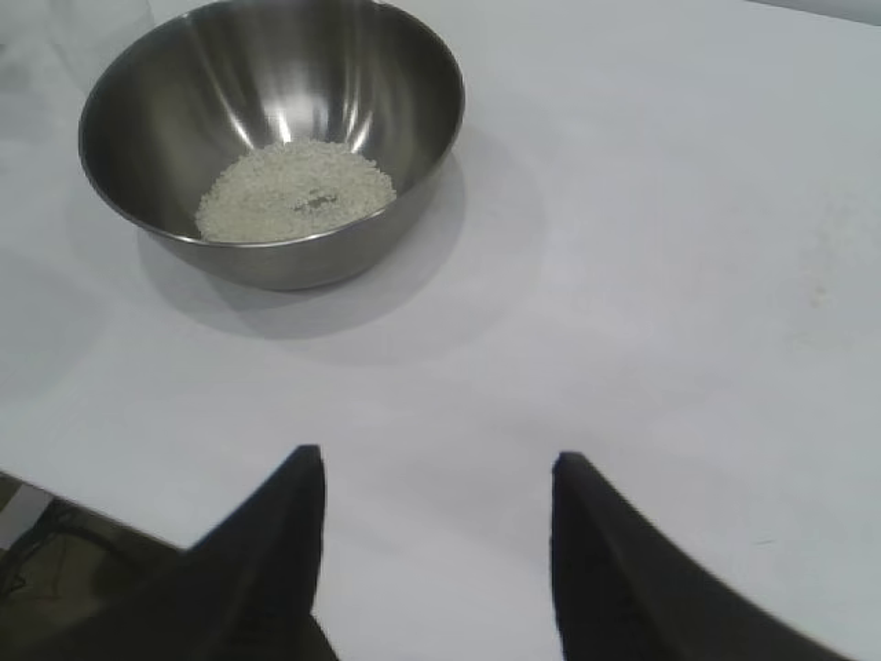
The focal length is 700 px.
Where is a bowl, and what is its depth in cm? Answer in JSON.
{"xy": [237, 76], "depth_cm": 34.1}
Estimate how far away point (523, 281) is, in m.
0.315
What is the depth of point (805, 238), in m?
0.326
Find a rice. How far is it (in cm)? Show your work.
Location: (298, 189)
Edge pixels: (200, 204), (388, 175)
Size in pixels = sqrt((388 - 200)^2 + (204 - 175)^2) = 190 px
Physical size ≈ 8.9 cm
Distance = focal length * physical size / size in pixels = 700 * 8.9 / 190 = 32.8 cm
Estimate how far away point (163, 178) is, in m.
0.316
